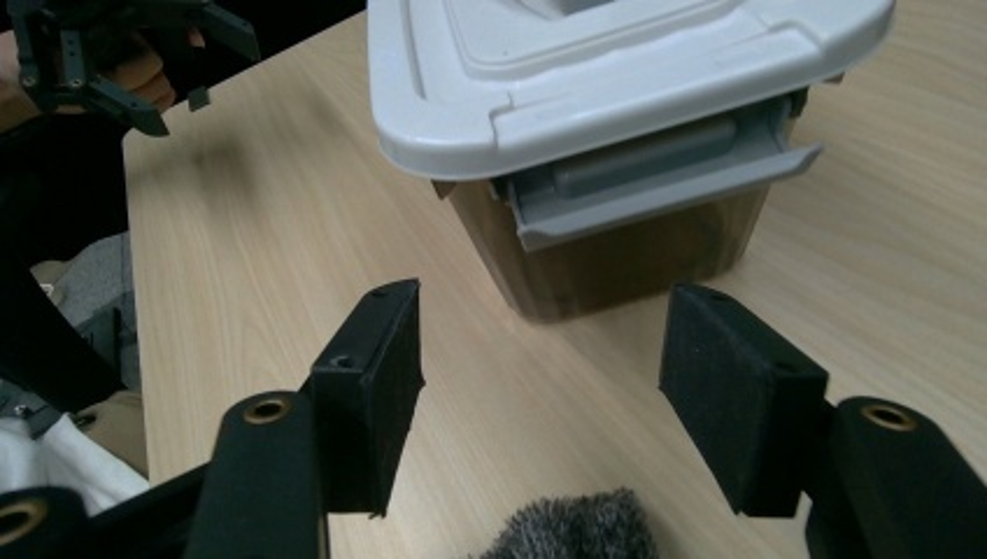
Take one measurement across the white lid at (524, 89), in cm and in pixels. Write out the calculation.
True size ≈ 13.2 cm
Opposite edges: (371, 89), (794, 89)
Size in the image = 794 - 371 = 423 px
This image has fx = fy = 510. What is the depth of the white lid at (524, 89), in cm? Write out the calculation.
Distance from the camera = focal length · true size / size in the image = 510 · 13.2 / 423 = 15.9 cm
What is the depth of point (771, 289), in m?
0.24
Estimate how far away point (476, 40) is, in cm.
17.8
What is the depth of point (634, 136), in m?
0.15
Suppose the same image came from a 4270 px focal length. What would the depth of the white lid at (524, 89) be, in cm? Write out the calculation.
Distance from the camera = focal length · true size / size in the image = 4270 · 13.2 / 423 = 133.2 cm
